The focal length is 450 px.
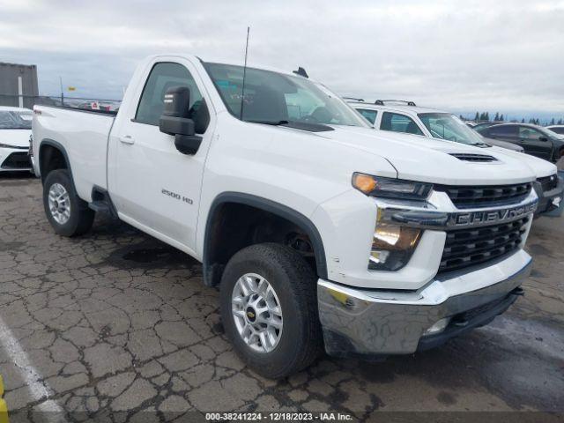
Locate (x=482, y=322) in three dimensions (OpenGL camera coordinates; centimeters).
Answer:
(122, -67, -271)

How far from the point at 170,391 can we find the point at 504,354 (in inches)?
98.4

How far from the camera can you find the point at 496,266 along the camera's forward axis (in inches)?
108

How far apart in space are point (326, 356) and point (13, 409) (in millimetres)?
1986

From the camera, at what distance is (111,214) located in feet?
14.4

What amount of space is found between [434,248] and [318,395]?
1227 millimetres

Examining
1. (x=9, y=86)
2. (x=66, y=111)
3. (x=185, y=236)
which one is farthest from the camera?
(x=9, y=86)

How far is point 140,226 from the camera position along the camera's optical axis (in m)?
4.03

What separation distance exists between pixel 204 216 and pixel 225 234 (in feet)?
0.66

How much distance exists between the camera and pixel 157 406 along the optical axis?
8.48ft

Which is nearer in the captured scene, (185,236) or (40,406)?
(40,406)

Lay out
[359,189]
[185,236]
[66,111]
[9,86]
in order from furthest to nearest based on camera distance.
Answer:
[9,86] → [66,111] → [185,236] → [359,189]

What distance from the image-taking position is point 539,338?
373 centimetres

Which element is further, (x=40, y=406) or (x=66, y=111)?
(x=66, y=111)

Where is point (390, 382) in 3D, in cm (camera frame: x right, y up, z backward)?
(73, -115, -298)

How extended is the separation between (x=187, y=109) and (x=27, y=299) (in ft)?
7.25

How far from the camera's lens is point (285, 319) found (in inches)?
102

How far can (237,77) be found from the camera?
140 inches

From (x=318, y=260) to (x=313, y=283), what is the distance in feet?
0.85

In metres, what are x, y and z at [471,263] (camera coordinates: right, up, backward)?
(1.11, -0.30, -2.62)

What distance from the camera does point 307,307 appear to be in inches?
98.9

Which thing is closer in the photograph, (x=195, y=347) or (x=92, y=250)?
(x=195, y=347)

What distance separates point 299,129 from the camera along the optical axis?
2.88 m
